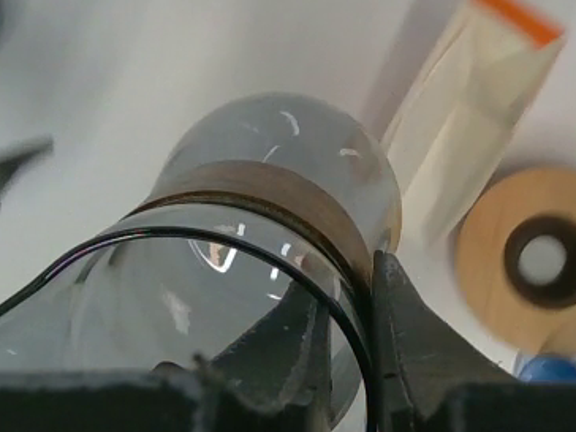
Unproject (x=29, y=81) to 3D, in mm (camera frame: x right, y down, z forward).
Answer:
(-187, -98, 470)

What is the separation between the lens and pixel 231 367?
0.082 m

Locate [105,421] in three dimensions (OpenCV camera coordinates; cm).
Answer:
(-1.0, 1.1, 3.4)

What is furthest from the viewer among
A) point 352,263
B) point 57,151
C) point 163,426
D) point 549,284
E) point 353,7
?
point 57,151

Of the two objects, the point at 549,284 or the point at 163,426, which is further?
the point at 549,284

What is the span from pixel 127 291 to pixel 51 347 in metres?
0.021

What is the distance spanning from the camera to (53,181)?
0.462 meters

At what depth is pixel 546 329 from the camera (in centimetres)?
37.2

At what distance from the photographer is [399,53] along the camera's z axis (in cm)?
42.5

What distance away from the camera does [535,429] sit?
0.031 m

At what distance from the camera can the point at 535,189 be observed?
0.379 meters

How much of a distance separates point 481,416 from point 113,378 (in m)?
0.020

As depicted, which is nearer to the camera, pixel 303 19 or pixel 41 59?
pixel 303 19

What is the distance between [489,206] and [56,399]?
1.229ft

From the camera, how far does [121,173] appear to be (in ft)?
1.487

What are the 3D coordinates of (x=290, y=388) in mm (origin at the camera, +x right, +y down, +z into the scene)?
(0, 20, 72)

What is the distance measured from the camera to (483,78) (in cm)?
29.6

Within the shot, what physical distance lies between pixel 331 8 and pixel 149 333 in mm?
331

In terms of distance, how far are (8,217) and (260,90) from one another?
201 mm

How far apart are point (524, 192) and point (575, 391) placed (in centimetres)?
37.4

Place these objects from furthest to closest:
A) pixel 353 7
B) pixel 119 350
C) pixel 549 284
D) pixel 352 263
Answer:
pixel 353 7
pixel 549 284
pixel 119 350
pixel 352 263

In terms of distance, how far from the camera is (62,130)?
0.463m

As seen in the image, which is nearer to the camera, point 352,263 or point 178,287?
point 352,263
